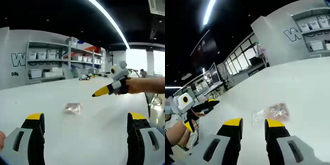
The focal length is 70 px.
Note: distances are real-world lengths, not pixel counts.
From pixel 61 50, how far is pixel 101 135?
126.47 inches

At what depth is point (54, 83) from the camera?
927 millimetres

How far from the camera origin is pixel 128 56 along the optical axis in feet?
14.13

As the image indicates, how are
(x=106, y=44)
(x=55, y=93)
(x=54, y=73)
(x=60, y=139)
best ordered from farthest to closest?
(x=106, y=44) → (x=54, y=73) → (x=55, y=93) → (x=60, y=139)

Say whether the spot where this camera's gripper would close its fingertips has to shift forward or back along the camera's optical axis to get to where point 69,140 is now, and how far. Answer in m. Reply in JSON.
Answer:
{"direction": "forward", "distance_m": 0.028}

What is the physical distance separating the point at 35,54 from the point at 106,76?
7.039 feet

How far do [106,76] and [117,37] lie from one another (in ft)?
11.19

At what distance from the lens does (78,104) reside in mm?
351

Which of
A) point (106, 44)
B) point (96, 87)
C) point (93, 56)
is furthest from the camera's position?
point (106, 44)

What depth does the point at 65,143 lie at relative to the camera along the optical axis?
0.14 m

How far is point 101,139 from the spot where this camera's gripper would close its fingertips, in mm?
121

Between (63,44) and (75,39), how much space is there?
0.73 meters

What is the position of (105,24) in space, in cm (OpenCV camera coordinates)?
(94.0, -247.3, 225.3)

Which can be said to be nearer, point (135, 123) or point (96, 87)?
point (135, 123)

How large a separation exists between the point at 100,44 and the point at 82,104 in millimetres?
5039

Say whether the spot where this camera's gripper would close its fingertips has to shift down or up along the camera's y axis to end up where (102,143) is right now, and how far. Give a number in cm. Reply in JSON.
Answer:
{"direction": "down", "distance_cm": 11.1}

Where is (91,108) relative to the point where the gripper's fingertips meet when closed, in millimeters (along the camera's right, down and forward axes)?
(39, 73, 208)

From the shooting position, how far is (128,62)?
4356 mm

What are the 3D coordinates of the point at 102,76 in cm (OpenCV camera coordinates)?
(48.7, -14.6, 171.7)

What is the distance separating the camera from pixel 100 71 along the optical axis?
16.082ft

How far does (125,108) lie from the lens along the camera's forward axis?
0.964 ft

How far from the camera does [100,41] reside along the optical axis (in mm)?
4022

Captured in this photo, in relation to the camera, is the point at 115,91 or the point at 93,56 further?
the point at 93,56

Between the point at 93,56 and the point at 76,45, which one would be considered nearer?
the point at 76,45

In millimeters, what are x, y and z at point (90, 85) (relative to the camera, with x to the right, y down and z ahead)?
(86, 39, 777)

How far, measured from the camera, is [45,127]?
0.611 feet

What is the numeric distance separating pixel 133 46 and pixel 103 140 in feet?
19.13
